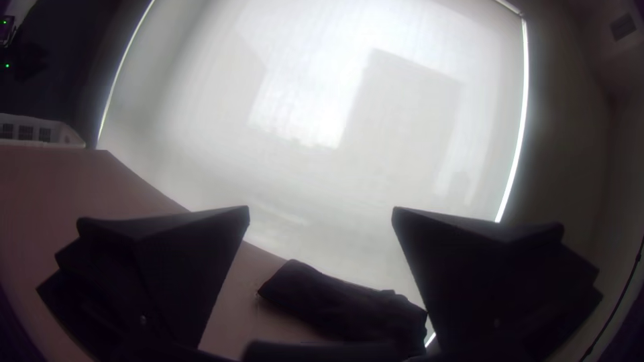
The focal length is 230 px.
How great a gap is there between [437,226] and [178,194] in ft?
2.879

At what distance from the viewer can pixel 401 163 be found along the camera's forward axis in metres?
0.650

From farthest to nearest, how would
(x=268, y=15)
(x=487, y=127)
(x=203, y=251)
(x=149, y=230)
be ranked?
(x=268, y=15)
(x=487, y=127)
(x=203, y=251)
(x=149, y=230)

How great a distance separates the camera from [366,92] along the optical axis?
671mm

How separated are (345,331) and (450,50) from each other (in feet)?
2.794

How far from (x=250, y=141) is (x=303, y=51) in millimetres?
339

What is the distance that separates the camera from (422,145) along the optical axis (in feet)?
2.120

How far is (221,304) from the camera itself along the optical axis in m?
0.299

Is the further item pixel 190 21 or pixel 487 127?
pixel 190 21

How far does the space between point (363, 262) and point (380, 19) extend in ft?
2.633

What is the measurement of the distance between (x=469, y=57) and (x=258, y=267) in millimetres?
912

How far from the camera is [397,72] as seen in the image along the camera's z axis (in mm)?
665

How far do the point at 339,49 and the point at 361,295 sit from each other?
695 millimetres

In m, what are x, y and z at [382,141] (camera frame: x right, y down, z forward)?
(0.173, -0.035, 0.659)

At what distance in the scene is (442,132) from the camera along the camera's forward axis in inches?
25.25

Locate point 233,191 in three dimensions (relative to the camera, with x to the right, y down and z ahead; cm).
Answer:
(-28.6, 12.1, 69.8)

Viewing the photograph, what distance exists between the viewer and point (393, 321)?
1.134 feet

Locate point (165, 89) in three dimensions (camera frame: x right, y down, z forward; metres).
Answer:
(-0.642, -0.263, 0.755)

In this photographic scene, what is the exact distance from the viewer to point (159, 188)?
0.733 m

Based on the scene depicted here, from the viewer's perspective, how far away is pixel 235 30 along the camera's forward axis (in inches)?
28.91

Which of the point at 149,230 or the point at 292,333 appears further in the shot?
the point at 292,333

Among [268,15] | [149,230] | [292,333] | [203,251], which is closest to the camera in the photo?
[149,230]

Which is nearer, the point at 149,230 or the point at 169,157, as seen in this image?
the point at 149,230
